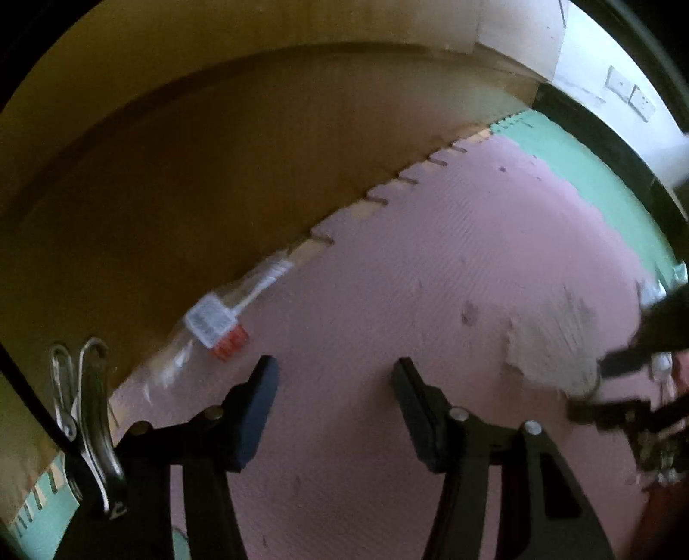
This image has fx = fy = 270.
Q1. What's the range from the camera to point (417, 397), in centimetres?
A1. 9.1

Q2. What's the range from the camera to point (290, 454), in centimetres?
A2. 11.4

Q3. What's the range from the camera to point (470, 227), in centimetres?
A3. 18.1

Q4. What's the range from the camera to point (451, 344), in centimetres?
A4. 14.0

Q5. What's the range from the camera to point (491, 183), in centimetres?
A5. 21.0

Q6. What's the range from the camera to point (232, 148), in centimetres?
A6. 9.3

